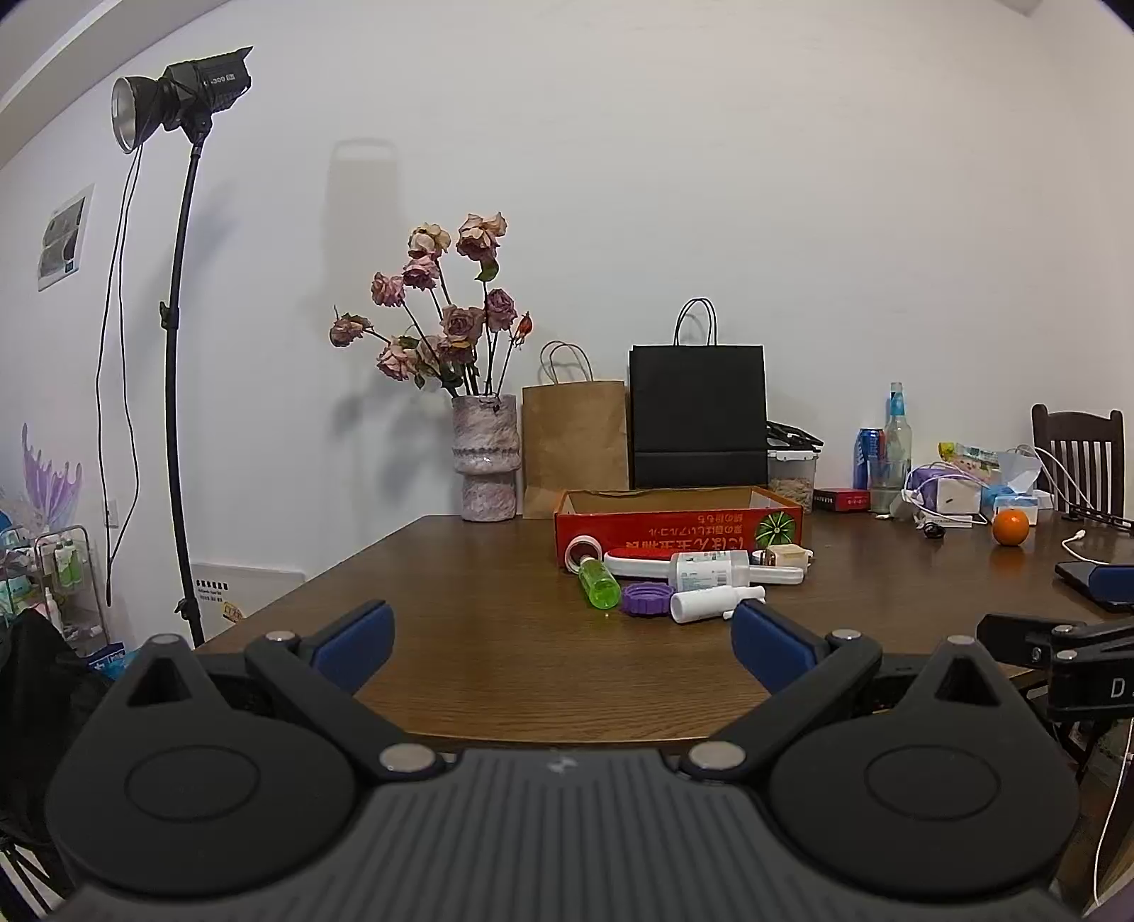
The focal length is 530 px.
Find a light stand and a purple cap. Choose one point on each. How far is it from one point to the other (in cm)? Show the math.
Light stand: pixel (191, 91), depth ~ 64.9 cm
Purple cap: pixel (639, 596), depth ~ 49.4 cm
Offset in the image plane ~ 121.7 cm
Depth offset = 64.9 - 49.4 = 15.5 cm
Distance = sqrt(offset in the image plane**2 + depth offset**2) = sqrt(121.7**2 + 15.5**2) = 122.7 cm
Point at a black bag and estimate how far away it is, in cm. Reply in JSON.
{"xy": [699, 411], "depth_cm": 95.5}
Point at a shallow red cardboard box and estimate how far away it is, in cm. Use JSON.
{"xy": [714, 516], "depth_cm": 65.4}
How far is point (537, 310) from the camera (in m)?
1.07
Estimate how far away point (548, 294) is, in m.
1.07
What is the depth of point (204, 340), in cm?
114.3
